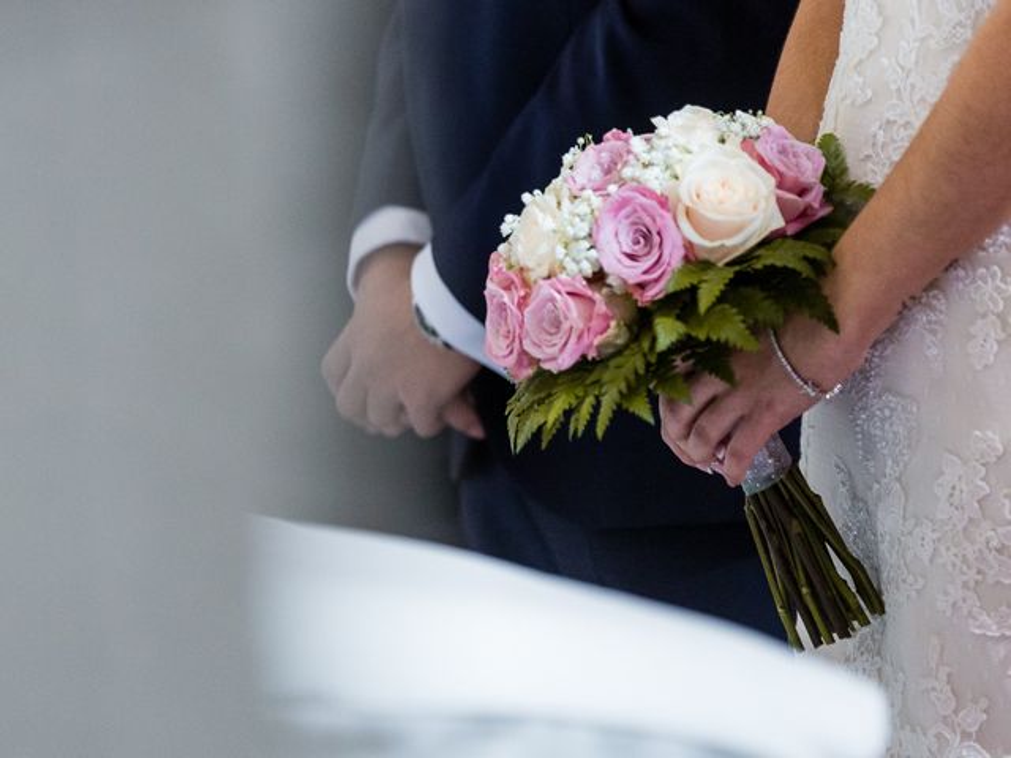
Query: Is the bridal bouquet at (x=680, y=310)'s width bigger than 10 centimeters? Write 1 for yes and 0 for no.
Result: 1
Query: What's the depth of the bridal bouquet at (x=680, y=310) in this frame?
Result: Roughly 102.3 centimeters.
